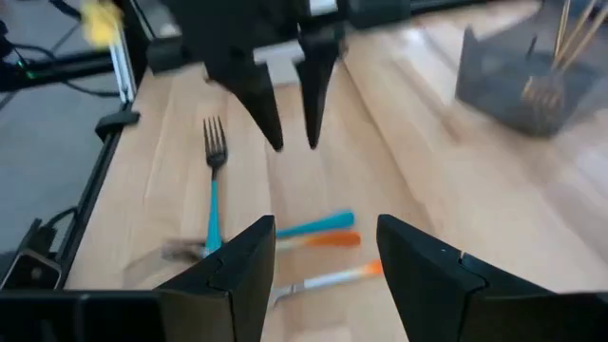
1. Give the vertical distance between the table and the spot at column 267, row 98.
It's 0.111 m up.
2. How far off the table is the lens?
The camera is at 0.244 m.
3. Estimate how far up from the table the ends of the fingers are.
The drop is 0.150 m.
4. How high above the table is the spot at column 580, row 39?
It's 0.057 m up.
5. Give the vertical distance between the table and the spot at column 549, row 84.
Its height is 0.062 m.
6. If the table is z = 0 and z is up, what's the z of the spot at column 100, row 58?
It's 0.019 m up.
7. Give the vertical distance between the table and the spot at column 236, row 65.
Its height is 0.143 m.
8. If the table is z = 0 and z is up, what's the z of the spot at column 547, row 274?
Its height is 0.000 m.
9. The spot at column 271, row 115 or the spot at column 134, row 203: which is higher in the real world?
It's the spot at column 271, row 115.
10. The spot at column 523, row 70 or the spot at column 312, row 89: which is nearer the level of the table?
It's the spot at column 523, row 70.
